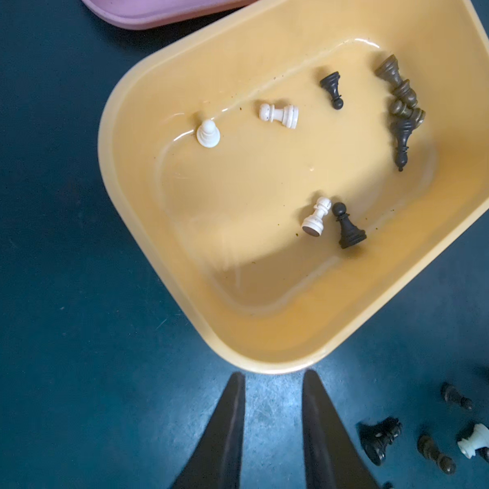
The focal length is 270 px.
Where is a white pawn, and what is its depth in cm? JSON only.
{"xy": [272, 114], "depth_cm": 19.8}
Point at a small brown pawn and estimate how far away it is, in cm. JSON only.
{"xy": [451, 396], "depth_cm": 23.8}
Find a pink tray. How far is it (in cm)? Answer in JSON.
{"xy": [144, 19], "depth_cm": 17.5}
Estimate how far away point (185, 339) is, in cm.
18.9
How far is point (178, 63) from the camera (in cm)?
13.3
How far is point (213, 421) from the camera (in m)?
0.072
